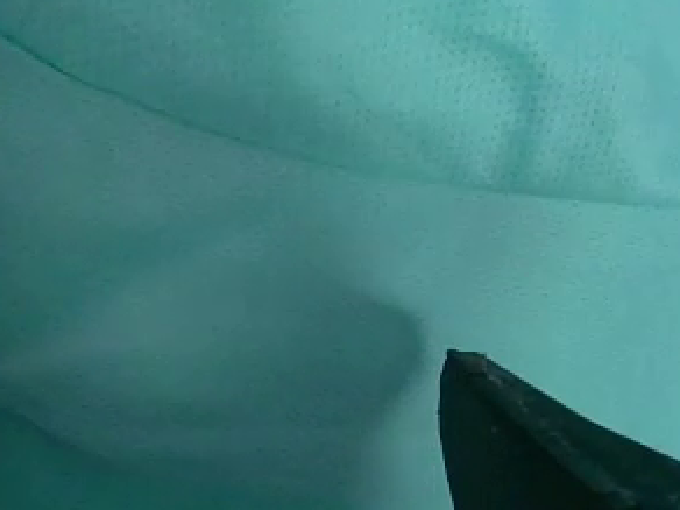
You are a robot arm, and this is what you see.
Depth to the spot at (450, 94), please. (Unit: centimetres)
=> Approximately 14.5 cm.
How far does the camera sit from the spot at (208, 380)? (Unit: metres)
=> Roughly 0.155 m from the viewpoint.
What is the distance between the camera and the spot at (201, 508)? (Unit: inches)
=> Close to 6.6 in.
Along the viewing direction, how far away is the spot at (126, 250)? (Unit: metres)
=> The camera is 0.141 m from the spot at (126, 250).
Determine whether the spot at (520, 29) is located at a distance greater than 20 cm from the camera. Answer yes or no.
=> No.
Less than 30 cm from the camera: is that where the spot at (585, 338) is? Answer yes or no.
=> Yes.
